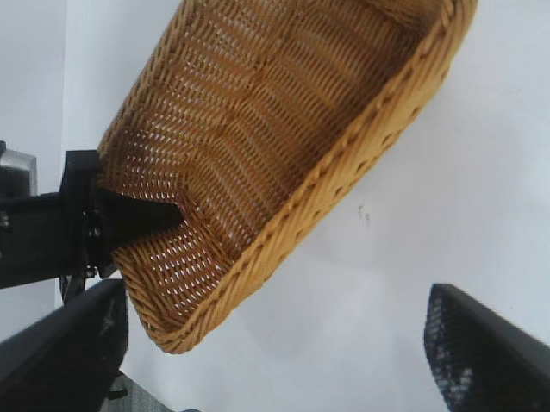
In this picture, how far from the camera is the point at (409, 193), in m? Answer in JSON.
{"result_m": 0.300}
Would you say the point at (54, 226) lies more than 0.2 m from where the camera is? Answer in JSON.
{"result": true}
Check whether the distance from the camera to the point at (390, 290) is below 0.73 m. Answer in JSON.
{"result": true}
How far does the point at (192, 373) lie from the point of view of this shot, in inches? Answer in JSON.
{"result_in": 18.2}
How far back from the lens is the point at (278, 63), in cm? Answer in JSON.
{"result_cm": 37.0}
